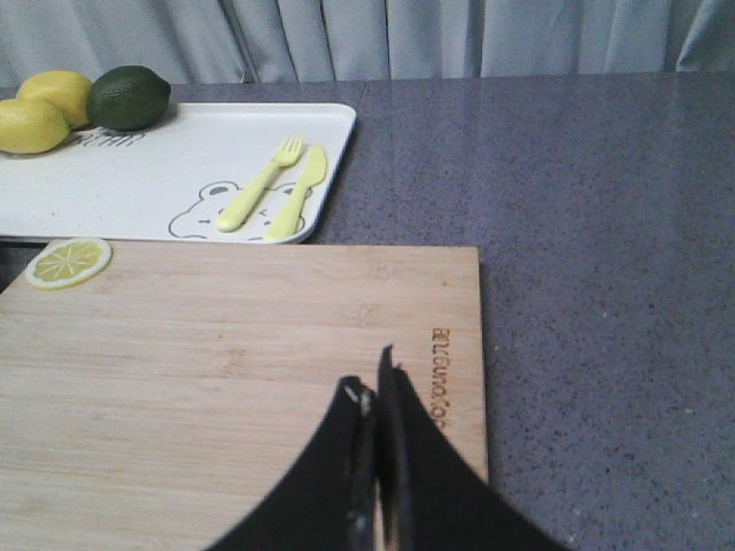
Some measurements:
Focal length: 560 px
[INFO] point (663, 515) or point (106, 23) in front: point (663, 515)
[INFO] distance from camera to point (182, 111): 0.665 m
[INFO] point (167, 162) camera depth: 0.568 m
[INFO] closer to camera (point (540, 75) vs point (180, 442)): point (180, 442)
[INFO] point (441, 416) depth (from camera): 0.290 m
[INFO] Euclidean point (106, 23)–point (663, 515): 0.778 m
